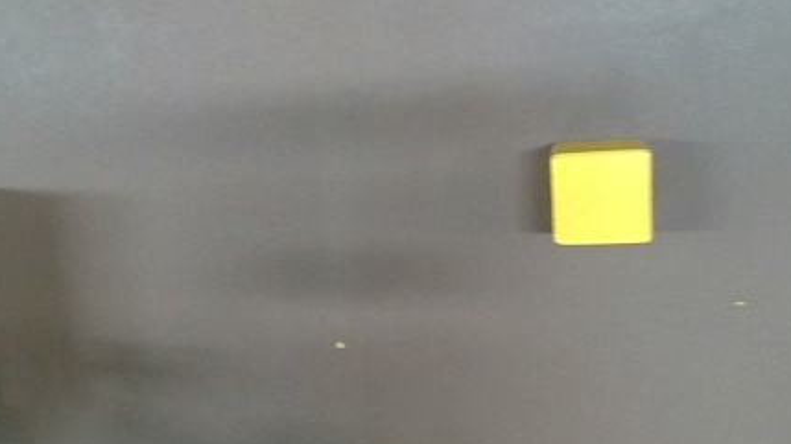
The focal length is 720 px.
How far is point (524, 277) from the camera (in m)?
0.440
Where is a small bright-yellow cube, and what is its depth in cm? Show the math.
Location: (602, 179)
Endpoints: (601, 142), (601, 244)
Size in pixels = 244 − 142 = 102 px
Real size ≈ 5.3 cm
Distance = focal length × real size ÷ size in pixels = 720 × 5.3 ÷ 102 = 37.4 cm
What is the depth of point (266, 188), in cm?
46.8
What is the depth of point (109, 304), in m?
0.521
